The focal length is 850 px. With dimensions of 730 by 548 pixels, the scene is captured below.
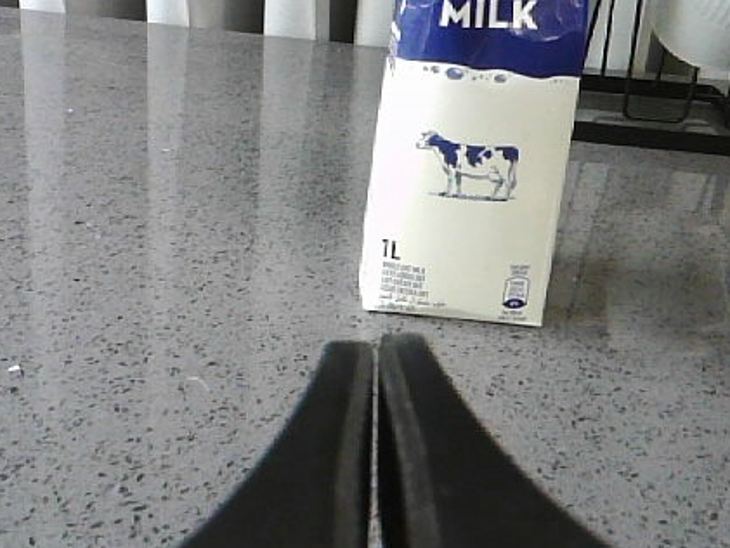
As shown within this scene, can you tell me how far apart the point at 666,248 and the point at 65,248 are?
28.5 cm

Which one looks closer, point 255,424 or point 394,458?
point 394,458

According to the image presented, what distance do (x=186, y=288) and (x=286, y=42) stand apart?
0.42 meters

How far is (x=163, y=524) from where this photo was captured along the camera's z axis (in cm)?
24.9

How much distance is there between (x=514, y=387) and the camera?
0.31 m

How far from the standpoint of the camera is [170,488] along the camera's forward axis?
261 millimetres

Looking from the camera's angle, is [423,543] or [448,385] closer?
[423,543]

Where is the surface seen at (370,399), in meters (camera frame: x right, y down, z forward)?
(0.001, 0.015, 0.101)

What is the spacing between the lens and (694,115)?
0.61m

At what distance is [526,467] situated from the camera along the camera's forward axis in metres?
0.28

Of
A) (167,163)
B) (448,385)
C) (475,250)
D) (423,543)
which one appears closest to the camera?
(423,543)

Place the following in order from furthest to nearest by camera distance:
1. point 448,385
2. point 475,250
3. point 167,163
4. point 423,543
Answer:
point 167,163
point 475,250
point 448,385
point 423,543

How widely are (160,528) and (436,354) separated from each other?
0.12m

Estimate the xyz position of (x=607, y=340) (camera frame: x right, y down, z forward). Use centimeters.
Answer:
(9.7, 2.7, 34.3)

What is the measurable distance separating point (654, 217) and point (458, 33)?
0.22 meters

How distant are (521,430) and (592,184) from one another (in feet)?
0.78

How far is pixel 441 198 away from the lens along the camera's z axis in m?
0.31

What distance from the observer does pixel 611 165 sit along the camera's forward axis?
0.52 metres

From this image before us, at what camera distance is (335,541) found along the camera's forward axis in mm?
72

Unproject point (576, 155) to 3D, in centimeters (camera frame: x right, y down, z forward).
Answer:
(13.4, -7.5, 52.9)

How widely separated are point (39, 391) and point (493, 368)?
158mm

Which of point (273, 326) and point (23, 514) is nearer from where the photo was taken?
point (23, 514)

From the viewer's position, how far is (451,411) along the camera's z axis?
0.09 meters
